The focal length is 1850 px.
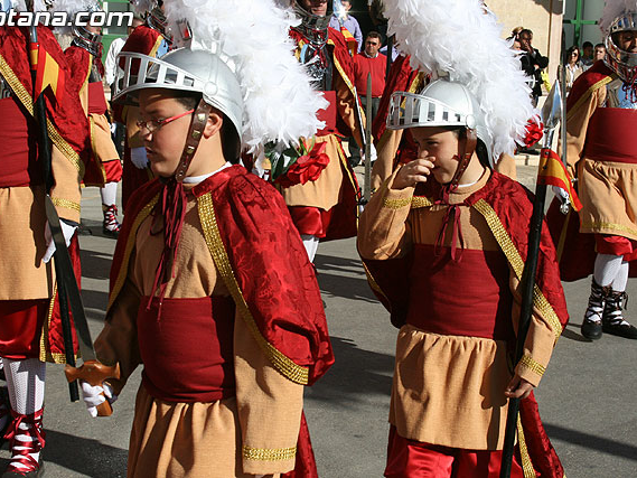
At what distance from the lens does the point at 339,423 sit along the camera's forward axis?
8987 mm

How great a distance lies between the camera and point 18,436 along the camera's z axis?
7.68 meters

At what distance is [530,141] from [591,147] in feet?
14.3

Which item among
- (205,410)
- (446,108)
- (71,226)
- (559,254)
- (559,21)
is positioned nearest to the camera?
(205,410)

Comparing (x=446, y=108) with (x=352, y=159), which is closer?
(x=446, y=108)

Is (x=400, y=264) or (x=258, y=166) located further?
(x=400, y=264)

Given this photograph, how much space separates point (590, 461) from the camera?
829 centimetres

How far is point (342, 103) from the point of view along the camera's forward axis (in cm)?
1204

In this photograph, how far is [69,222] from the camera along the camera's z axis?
743 cm

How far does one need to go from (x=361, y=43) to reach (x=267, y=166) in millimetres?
20254

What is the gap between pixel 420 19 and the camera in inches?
291

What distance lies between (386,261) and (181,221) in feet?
6.02

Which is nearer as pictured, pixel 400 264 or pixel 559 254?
pixel 400 264

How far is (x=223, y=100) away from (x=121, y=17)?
7.78m

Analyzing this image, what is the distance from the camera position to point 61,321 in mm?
7639

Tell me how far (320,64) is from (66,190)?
13.7ft

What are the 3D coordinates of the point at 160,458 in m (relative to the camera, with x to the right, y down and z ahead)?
(-0.43, 0.60, 5.02)

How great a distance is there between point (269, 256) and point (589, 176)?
286 inches

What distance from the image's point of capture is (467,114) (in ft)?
20.9

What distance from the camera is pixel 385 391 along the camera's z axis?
32.4 ft

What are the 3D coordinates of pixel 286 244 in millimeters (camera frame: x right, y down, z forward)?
(-87, 15, 4938)

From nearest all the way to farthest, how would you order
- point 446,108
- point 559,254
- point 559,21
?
point 446,108, point 559,254, point 559,21

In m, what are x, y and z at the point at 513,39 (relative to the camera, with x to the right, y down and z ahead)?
(0.78, -0.80, 7.39)
